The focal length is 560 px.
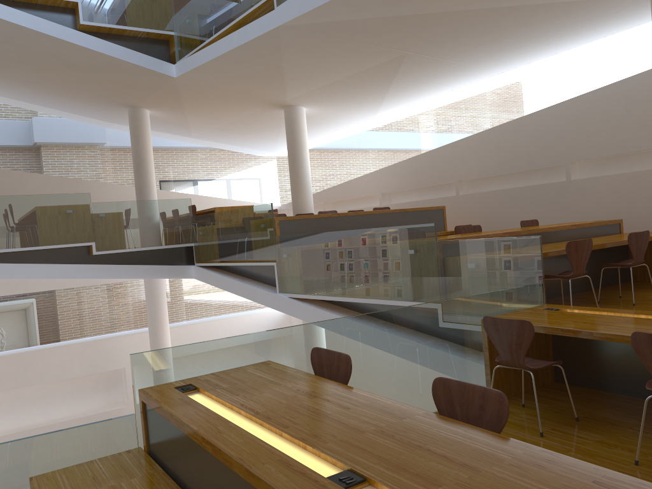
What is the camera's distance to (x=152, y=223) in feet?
30.4

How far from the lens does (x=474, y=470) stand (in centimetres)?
164

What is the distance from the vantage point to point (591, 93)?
7855 millimetres

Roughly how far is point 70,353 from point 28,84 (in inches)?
228

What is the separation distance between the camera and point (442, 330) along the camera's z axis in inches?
157

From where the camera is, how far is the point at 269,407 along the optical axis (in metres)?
2.41

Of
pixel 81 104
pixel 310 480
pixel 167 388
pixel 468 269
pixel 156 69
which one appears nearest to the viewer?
pixel 310 480

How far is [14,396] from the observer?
1239cm

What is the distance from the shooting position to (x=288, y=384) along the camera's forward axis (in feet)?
9.04

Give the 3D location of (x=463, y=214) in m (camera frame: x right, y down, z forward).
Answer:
(2.44, -0.53, 10.01)

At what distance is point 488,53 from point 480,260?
441 centimetres

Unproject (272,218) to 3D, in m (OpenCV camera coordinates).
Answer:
(-0.72, -0.35, 7.59)

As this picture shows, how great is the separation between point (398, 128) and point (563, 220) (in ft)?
13.8

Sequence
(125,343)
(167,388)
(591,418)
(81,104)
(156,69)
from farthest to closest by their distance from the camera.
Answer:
(125,343)
(81,104)
(156,69)
(591,418)
(167,388)

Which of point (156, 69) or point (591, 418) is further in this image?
point (156, 69)

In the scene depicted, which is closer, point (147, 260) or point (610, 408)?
point (610, 408)

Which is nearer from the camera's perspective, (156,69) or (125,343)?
(156,69)

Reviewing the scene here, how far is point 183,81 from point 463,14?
5058 millimetres

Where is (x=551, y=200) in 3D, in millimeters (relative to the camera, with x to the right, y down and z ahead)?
(3399, -659, 8527)

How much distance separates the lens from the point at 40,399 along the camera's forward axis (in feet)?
41.5

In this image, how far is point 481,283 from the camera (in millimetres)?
4973

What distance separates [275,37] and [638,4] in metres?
4.39

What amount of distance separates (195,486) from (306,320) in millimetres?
4802
